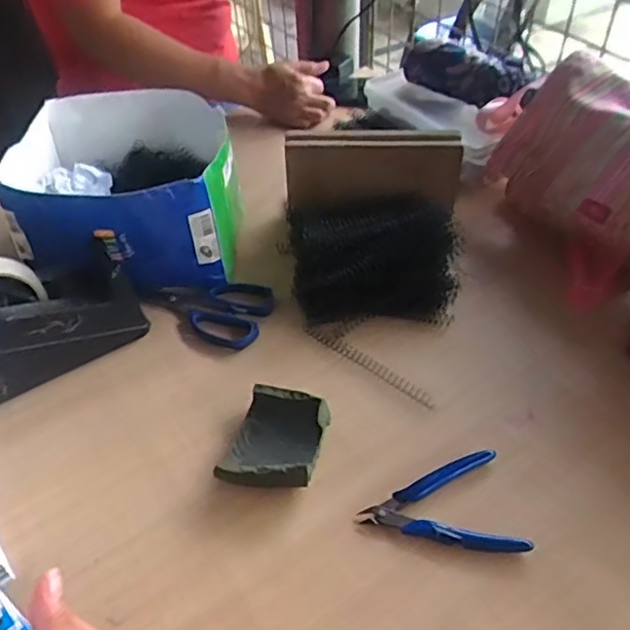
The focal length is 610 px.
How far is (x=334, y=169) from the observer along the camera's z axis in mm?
717

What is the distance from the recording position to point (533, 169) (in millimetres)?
696

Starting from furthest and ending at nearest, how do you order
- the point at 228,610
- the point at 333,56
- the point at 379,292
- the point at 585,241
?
the point at 333,56 → the point at 585,241 → the point at 379,292 → the point at 228,610

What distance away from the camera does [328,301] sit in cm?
64.3

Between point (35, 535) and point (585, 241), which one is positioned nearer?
point (35, 535)

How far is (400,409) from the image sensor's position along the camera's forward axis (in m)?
0.56

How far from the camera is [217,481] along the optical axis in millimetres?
501

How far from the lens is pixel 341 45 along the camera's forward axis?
3.330ft

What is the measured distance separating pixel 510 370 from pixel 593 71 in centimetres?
31.7

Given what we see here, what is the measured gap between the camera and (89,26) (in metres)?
0.89

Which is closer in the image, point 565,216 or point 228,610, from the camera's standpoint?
point 228,610

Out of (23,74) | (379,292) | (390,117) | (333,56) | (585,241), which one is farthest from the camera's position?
(23,74)

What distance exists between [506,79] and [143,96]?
45.2 centimetres

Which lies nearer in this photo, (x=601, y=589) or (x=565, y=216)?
(x=601, y=589)

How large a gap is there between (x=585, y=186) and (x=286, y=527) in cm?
45.5

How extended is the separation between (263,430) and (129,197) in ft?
0.83

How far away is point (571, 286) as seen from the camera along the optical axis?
678 millimetres

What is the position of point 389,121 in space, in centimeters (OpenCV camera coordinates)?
(11.1, -28.7, 90.8)

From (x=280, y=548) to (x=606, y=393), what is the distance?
331 mm

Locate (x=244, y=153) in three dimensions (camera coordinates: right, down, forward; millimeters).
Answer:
(-113, -257, 975)

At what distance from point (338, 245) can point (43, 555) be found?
0.38m

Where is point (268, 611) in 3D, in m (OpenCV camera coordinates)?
(-0.033, 0.211, 0.433)

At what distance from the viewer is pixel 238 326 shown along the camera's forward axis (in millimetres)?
622
